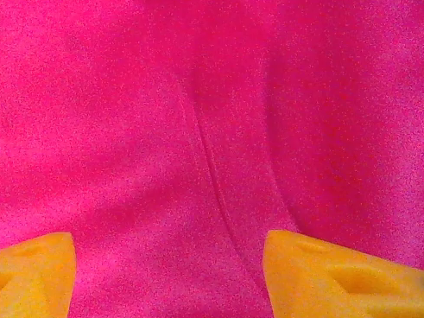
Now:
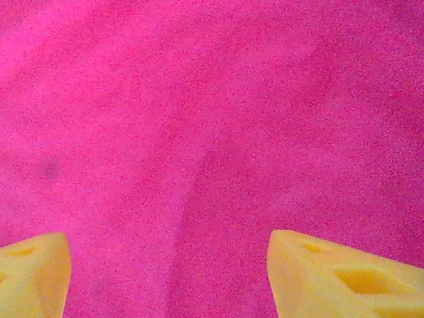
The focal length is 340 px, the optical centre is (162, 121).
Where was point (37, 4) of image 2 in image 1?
out of view
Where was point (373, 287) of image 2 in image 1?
on the gripper
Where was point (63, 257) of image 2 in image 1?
on the gripper
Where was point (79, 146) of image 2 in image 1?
out of view
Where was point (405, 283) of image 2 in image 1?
on the gripper
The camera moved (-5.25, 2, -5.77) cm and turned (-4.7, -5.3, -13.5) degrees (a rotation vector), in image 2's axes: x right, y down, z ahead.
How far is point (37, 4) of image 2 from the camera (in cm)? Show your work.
In image 1: out of view, so can't triangulate
Depth by eye ≈ 22.1 cm
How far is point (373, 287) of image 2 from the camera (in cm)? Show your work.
In image 1: it moves with the camera, so can't triangulate
Depth by eye ≈ 7.0 cm
